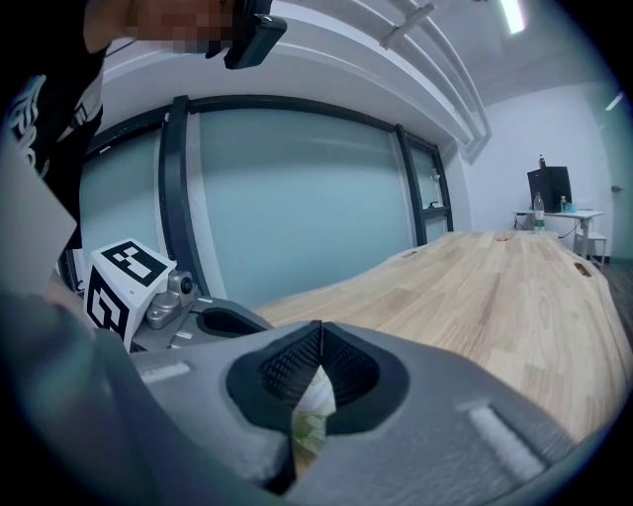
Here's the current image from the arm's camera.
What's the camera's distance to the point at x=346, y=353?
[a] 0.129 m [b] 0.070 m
[b] 0.070 m
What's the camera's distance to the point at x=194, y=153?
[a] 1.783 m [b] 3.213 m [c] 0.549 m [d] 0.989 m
[c] 0.549 m
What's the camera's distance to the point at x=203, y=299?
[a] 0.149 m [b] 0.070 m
[a] 0.149 m
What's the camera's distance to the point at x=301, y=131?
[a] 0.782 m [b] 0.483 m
[a] 0.782 m
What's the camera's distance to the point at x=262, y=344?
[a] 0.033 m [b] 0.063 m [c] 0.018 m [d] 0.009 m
[b] 0.063 m
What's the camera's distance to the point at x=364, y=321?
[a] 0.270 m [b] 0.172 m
[a] 0.270 m
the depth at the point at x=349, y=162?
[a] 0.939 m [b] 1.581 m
[a] 0.939 m
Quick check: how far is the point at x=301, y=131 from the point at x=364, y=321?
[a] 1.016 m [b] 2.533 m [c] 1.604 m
[a] 1.016 m
